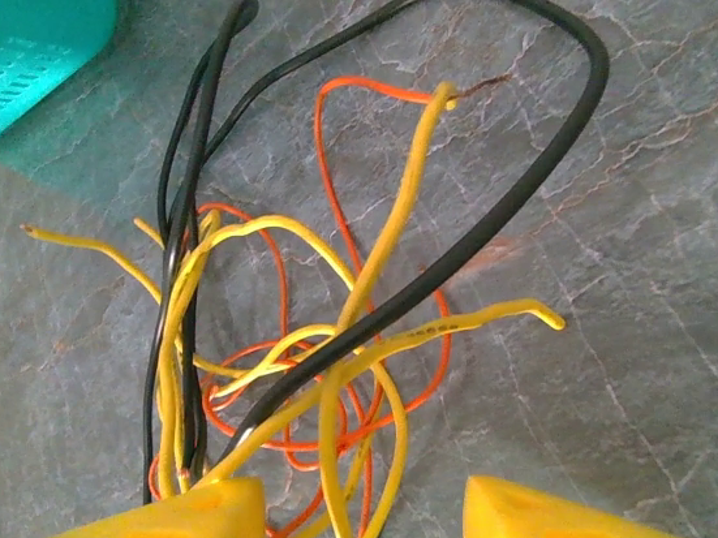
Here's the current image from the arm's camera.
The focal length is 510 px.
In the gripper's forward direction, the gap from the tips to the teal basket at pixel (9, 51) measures 156mm.
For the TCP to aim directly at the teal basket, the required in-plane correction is 141mm left and 77mm up.
